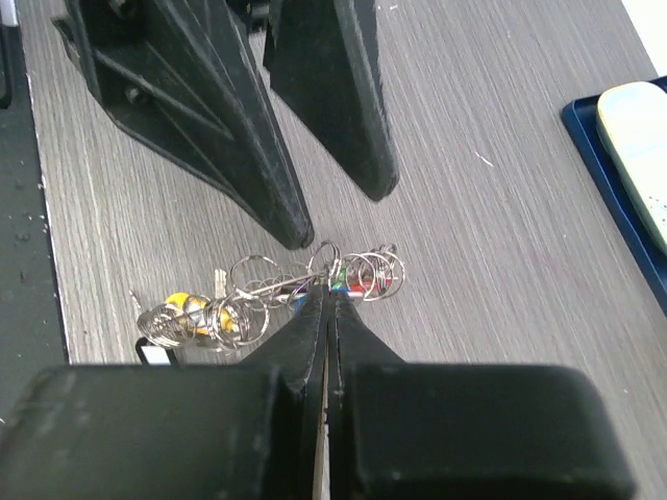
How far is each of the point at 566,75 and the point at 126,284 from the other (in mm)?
509

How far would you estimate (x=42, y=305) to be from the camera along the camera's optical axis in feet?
0.84

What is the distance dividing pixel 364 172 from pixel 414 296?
20.8 centimetres

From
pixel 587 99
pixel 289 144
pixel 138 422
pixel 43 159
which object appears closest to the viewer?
pixel 138 422

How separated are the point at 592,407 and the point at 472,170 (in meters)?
0.39

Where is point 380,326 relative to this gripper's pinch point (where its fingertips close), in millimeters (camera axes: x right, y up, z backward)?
(39, -43, -172)

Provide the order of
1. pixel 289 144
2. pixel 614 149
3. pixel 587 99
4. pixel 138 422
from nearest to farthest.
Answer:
pixel 138 422 → pixel 289 144 → pixel 614 149 → pixel 587 99

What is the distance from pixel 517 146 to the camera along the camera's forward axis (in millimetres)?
417

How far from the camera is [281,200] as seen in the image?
11.6cm

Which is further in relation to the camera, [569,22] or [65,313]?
[569,22]

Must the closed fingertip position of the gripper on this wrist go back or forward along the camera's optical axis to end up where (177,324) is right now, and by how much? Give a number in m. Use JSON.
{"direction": "forward", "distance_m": 0.125}

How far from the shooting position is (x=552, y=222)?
403 mm

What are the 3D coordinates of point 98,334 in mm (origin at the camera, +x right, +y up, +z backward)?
(-154, -56, -263)

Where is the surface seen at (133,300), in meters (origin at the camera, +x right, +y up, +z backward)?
(-0.136, -0.035, -0.274)

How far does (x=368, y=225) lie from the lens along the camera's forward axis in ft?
1.12

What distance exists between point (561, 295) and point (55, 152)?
43.6cm

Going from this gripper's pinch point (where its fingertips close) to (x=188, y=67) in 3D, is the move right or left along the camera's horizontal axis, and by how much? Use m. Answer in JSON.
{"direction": "left", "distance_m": 0.037}

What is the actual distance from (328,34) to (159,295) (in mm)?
217

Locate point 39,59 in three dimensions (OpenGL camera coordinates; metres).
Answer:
(-0.219, 0.140, -0.299)

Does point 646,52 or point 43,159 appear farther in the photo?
point 646,52

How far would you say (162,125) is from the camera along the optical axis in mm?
135

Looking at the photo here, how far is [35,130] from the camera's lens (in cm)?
28.5

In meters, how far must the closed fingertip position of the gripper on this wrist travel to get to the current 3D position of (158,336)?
0.17

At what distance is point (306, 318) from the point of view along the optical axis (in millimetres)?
111

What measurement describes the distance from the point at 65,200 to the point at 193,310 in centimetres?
11.7

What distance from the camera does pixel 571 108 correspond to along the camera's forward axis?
435 mm
